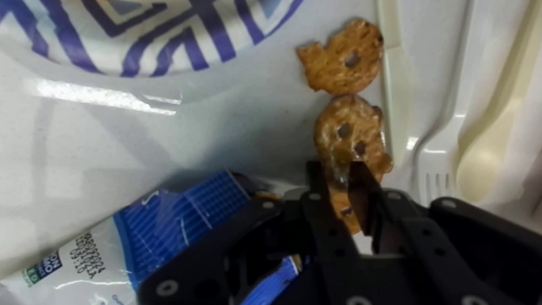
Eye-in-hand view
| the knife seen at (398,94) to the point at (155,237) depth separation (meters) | 0.030 |
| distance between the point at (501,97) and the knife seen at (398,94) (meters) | 0.061 |
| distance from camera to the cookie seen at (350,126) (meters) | 0.164 |
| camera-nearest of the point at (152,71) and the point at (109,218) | point at (152,71) |
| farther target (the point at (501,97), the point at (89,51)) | point at (501,97) |
